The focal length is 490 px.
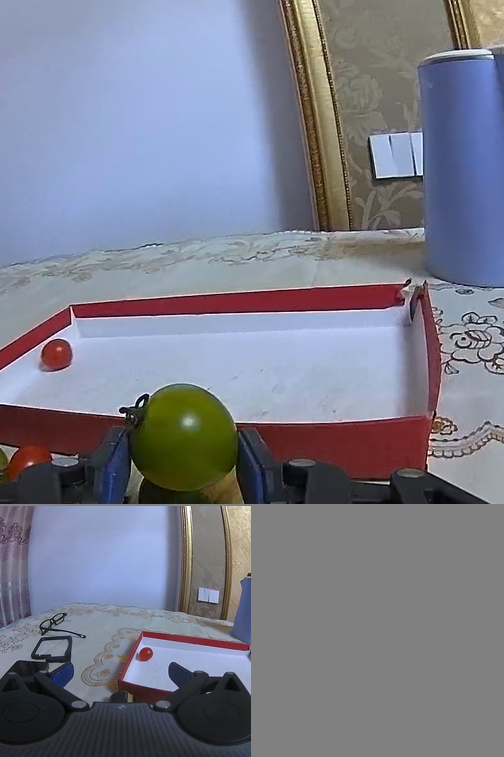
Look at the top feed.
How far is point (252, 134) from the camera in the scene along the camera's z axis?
109.8 centimetres

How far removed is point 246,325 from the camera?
41.2cm

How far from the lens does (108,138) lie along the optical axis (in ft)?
3.659

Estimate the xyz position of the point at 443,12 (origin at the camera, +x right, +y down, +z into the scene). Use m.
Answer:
(0.419, -0.519, 0.923)

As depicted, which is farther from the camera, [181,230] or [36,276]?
[181,230]

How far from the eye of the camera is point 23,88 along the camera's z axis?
109.6 centimetres

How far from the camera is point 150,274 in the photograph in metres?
0.672

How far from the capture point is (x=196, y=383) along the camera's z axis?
336mm

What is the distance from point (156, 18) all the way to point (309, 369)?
0.982m

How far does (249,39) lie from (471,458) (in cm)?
102.2

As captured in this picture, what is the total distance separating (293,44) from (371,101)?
19.4 centimetres

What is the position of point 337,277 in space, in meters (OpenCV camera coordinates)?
(0.094, 0.027, 0.543)

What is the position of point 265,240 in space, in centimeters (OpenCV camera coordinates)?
(2.0, -1.8, 77.9)

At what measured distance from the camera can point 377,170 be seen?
998 mm

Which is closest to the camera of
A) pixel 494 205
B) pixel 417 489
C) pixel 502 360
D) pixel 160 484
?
pixel 417 489

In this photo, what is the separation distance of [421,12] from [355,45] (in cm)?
17.4

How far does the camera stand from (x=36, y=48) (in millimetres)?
1073

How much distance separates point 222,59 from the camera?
106.5cm

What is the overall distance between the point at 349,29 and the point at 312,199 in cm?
37.3

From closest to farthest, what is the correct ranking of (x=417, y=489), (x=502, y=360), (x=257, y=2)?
(x=417, y=489), (x=502, y=360), (x=257, y=2)

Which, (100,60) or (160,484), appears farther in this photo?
(100,60)

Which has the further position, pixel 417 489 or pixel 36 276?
pixel 36 276

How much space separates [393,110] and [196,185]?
470mm
